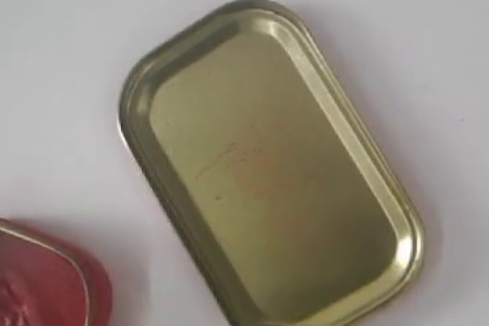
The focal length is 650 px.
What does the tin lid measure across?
about 9.0 cm

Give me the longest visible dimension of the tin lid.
about 14.2 cm

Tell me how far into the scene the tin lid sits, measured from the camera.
about 27.2 cm

